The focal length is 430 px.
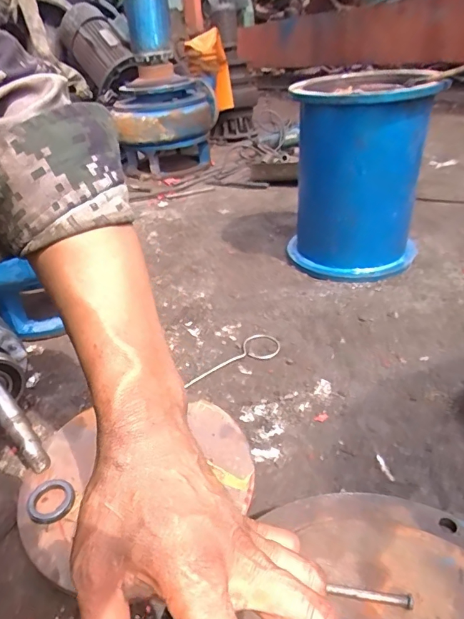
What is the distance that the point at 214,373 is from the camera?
0.64 metres

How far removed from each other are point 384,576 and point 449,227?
0.84 m

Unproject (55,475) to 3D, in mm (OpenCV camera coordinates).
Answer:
(-186, 175, 435)

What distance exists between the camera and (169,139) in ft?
4.74

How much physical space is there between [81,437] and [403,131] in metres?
0.65

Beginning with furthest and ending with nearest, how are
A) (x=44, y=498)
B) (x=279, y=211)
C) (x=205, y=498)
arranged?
(x=279, y=211) > (x=44, y=498) > (x=205, y=498)

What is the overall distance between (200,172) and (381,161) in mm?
879

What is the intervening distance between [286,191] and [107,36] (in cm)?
108.6

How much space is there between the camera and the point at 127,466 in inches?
8.59

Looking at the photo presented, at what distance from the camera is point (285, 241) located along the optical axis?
3.273 feet

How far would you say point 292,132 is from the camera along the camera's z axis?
1709 mm

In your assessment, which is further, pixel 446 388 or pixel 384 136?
pixel 384 136

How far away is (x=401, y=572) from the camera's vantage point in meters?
0.33

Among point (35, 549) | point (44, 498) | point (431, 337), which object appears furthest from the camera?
point (431, 337)

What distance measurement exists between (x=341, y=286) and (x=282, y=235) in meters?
0.27

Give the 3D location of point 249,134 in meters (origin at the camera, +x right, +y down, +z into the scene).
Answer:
(0.072, -0.736, 1.877)

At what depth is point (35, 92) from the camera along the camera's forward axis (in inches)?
10.49

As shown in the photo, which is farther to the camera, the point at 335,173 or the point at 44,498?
the point at 335,173

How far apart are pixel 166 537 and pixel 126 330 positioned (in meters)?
0.12

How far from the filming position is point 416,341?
660mm

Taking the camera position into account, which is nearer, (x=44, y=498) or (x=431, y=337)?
(x=44, y=498)

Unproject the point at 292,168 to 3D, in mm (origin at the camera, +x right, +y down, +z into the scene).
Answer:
(168, -394, 1254)

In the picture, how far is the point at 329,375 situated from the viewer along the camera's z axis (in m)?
0.61
